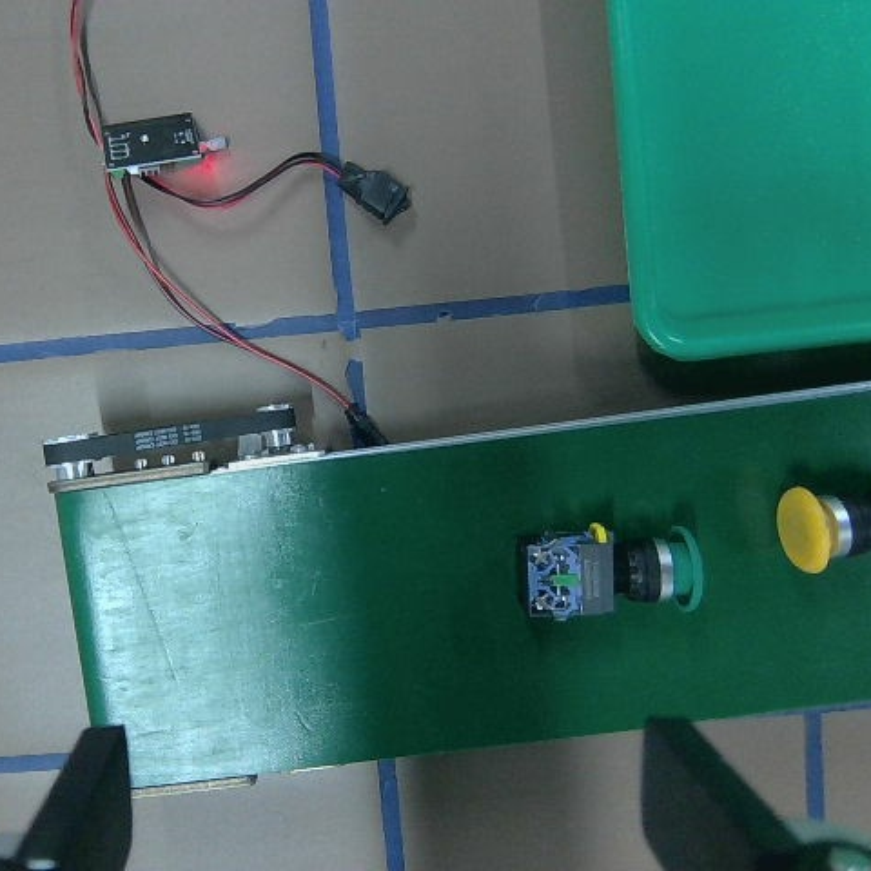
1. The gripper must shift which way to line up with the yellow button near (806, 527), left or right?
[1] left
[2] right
2
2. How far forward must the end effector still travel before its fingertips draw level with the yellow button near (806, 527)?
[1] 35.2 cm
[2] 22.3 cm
2
